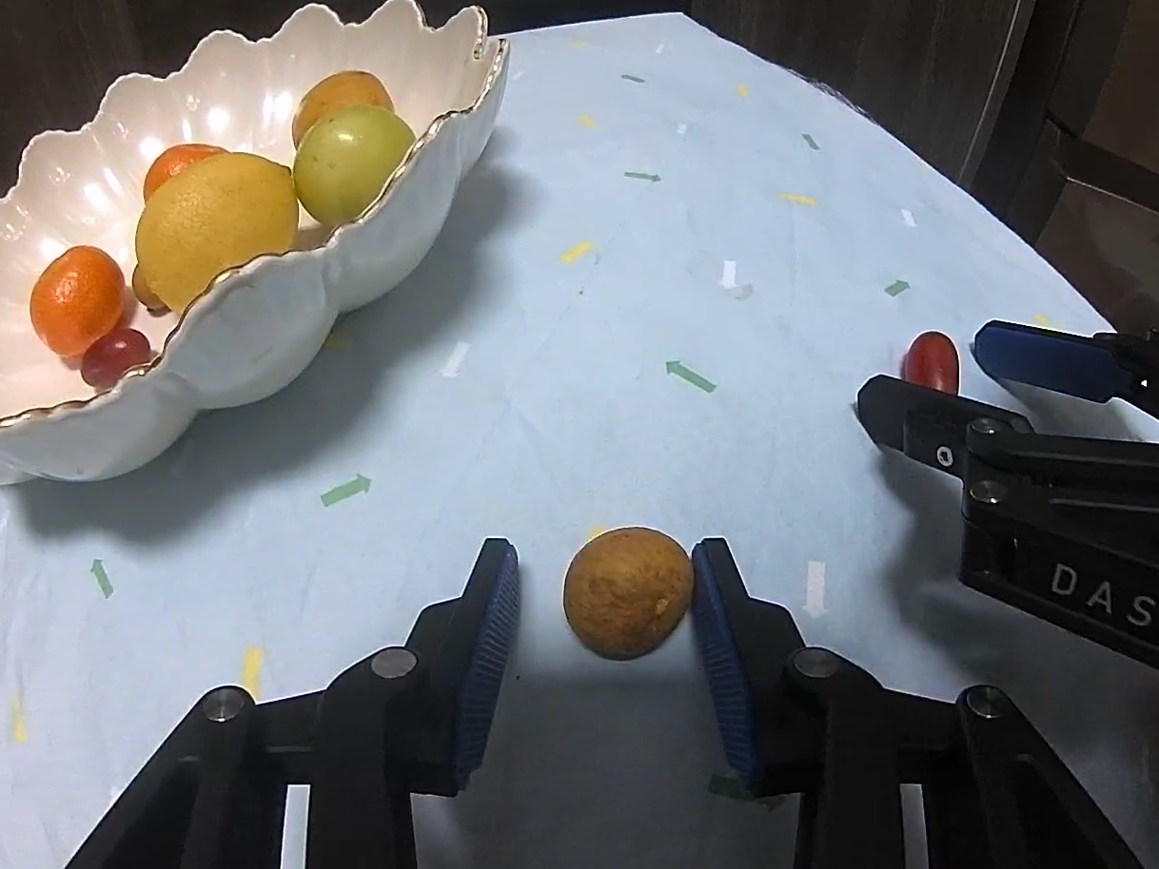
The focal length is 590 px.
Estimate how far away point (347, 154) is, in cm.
17.3
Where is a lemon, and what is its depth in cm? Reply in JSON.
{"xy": [215, 229], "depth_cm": 14.4}
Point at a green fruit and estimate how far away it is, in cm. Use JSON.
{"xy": [352, 162], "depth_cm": 17.3}
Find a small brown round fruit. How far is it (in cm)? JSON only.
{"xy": [627, 592], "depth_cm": 10.7}
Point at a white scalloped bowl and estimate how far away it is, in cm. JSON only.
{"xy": [383, 234], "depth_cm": 13.2}
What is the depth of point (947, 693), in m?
0.108
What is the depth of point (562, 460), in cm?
15.1
